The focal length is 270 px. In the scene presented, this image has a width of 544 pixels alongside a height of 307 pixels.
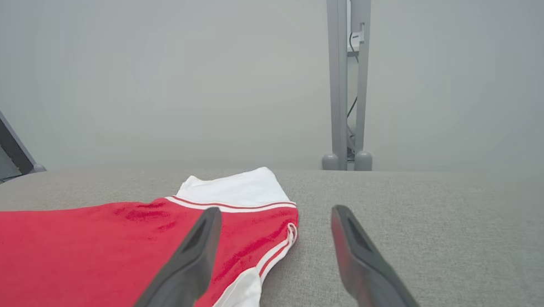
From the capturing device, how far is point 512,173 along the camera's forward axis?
57.0 cm

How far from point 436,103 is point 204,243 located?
59.6 centimetres

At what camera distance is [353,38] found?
1.787 feet

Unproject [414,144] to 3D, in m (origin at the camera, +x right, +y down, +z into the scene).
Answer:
(0.312, -0.018, 0.603)

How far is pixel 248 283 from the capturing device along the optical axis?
0.176 m

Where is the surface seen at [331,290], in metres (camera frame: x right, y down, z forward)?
(0.045, 0.102, 0.195)

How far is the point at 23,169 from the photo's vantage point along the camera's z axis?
4.692 feet

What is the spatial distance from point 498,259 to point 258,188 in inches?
9.59

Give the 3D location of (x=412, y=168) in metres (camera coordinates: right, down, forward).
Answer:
(0.323, 0.035, 0.630)

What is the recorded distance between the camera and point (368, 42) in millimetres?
538

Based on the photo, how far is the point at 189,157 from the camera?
0.754 m

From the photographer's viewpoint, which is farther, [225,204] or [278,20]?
[278,20]

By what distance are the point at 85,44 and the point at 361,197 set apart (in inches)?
27.85

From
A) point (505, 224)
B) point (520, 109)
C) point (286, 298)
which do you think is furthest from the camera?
point (520, 109)

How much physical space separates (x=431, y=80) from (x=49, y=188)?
704 mm

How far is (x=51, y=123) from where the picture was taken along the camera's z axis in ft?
2.640

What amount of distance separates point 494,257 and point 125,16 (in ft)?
2.402

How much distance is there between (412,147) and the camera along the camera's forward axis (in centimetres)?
60.8

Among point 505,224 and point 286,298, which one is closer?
point 286,298

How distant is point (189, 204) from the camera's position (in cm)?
31.2

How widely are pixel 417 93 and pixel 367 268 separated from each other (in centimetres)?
56.6

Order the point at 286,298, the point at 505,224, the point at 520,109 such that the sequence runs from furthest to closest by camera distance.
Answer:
the point at 520,109 > the point at 505,224 > the point at 286,298

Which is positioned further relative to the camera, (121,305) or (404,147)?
(404,147)
